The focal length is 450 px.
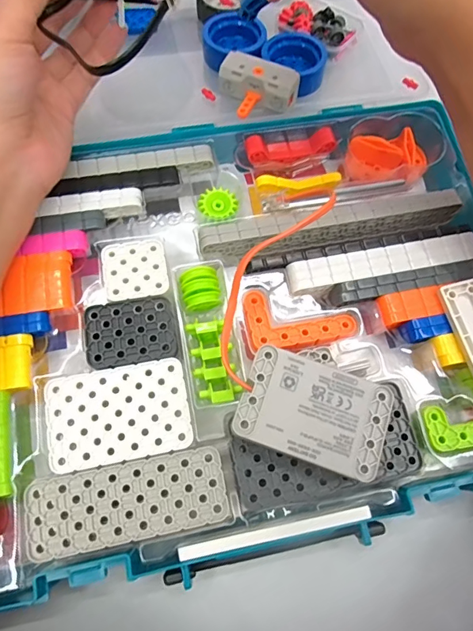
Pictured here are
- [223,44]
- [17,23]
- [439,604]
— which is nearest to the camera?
[17,23]

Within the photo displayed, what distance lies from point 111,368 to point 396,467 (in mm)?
166

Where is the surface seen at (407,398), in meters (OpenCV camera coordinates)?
(0.098, 0.047, 0.255)

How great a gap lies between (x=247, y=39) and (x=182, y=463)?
1.035ft

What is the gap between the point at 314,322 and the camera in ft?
0.885

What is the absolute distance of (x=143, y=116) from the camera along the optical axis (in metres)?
0.341

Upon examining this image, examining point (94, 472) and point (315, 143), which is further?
point (315, 143)

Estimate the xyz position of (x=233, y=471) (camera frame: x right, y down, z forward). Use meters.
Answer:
(-0.002, 0.084, 0.239)

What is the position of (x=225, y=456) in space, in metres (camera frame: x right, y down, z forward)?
(-0.006, 0.076, 0.241)

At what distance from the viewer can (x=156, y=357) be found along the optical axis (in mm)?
255

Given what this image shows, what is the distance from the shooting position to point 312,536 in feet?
0.781

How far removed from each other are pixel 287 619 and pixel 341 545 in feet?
0.166

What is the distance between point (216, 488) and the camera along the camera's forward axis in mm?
236

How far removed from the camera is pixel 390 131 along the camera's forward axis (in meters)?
0.338

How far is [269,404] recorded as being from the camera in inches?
9.09

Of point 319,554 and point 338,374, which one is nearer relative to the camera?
point 338,374

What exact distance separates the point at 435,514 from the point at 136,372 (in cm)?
19.9

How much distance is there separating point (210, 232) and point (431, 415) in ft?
0.556

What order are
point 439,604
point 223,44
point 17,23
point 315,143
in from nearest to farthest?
1. point 17,23
2. point 439,604
3. point 315,143
4. point 223,44

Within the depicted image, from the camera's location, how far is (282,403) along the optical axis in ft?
0.760

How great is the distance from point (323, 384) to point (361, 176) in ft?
0.536

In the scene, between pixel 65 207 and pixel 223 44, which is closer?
pixel 65 207

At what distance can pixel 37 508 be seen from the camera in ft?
0.748
